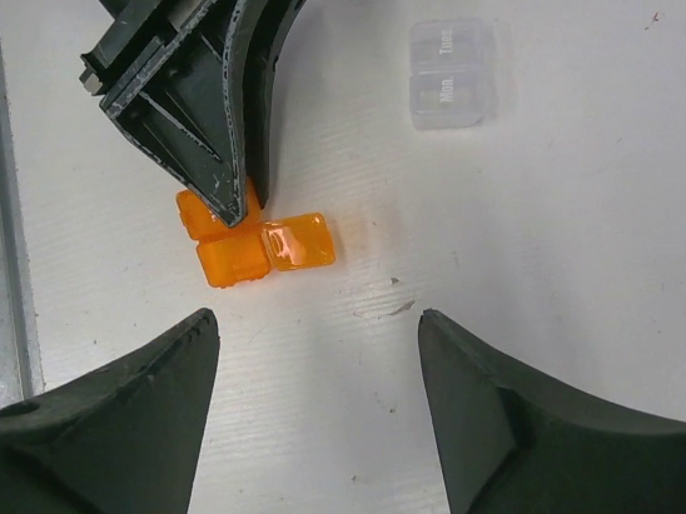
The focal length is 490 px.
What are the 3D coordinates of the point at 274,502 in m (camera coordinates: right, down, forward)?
(-0.039, 0.139, 0.272)

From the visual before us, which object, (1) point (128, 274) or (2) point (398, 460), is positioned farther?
(1) point (128, 274)

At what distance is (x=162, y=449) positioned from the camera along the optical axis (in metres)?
0.096

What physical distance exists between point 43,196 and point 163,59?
0.169m

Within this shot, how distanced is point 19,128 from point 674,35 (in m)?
0.414

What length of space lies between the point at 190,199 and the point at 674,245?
262 millimetres

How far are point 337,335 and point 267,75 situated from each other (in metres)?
0.147

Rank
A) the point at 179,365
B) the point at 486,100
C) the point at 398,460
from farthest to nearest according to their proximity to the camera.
the point at 486,100, the point at 398,460, the point at 179,365

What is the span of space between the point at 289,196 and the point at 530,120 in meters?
0.146

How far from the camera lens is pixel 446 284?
276mm

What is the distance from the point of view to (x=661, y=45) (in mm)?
278

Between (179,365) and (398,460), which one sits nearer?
(179,365)

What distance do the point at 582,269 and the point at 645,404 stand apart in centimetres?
7.5

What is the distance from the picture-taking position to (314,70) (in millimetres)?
304

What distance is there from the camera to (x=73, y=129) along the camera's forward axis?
0.322m

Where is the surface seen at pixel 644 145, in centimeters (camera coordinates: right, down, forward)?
(16.5, -6.1, 27.2)

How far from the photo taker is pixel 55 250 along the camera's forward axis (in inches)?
12.28

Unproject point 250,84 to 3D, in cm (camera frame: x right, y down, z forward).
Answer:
(-4.8, -9.0, 25.2)

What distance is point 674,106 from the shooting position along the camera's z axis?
0.894 ft

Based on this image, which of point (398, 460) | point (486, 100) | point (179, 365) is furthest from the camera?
point (486, 100)

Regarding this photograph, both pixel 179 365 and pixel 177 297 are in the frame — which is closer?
pixel 179 365

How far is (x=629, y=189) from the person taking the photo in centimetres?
27.0

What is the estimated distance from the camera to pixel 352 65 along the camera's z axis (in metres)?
0.301
